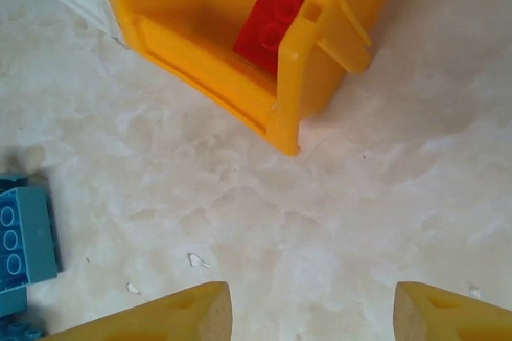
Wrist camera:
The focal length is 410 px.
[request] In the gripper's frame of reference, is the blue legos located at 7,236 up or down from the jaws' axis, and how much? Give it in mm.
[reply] down by 100
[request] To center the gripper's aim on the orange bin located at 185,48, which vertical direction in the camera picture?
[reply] up
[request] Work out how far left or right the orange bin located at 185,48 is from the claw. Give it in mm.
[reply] left by 61
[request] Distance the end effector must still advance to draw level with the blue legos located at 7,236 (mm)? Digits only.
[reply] 150
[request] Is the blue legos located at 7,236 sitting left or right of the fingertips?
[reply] left
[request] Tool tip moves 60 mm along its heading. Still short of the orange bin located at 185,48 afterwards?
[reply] yes
